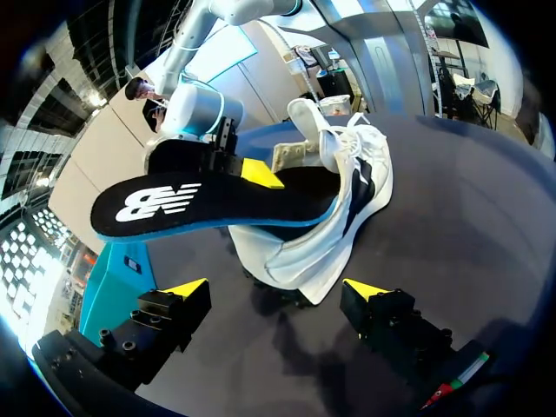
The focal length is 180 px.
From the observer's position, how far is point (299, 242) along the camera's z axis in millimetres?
148

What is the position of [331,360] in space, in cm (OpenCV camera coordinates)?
(5.5, 14.7, 13.2)

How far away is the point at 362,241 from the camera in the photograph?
0.20 metres

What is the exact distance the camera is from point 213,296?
259mm

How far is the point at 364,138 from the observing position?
0.20 metres

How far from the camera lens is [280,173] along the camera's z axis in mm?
193

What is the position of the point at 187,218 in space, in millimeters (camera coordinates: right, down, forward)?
(-46, 3, 87)

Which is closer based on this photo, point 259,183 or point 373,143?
point 259,183

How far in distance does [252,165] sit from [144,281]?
381 mm

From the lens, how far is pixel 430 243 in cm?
15.1

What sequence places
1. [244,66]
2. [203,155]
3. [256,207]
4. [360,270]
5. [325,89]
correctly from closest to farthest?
[256,207] < [360,270] < [203,155] < [244,66] < [325,89]

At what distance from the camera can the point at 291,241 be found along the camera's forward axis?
14.9 cm

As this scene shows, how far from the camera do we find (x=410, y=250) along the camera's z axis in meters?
0.16

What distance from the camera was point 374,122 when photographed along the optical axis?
0.34 m

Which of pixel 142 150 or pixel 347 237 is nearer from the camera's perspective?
pixel 347 237

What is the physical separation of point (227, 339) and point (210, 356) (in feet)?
0.14

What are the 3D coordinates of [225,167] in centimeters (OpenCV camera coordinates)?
(-5.6, -5.0, 19.2)

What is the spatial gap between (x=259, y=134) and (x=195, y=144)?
48.5 centimetres

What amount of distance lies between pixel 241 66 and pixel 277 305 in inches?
106.08

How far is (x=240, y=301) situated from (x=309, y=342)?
115 mm

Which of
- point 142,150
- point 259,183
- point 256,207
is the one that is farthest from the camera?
point 142,150

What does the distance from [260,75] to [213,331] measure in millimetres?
2824

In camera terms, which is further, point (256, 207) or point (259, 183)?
point (259, 183)
